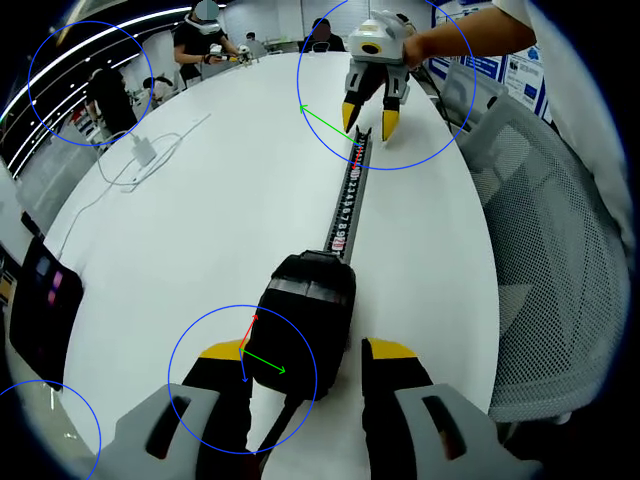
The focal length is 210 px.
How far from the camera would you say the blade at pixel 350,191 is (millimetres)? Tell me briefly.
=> The camera is 228mm from the blade at pixel 350,191.
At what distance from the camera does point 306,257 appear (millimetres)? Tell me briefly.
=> Approximately 103mm.
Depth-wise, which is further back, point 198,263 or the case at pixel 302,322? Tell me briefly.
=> Point 198,263 sits farther back.
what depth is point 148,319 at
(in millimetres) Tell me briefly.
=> Somewhere near 164mm.
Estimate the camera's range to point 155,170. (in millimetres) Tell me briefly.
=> The camera is 316mm from point 155,170.
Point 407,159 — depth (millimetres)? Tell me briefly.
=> 276mm, roughly.
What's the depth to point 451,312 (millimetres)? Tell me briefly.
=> Roughly 158mm.
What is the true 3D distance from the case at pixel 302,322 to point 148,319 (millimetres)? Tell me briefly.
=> Looks like 199mm.
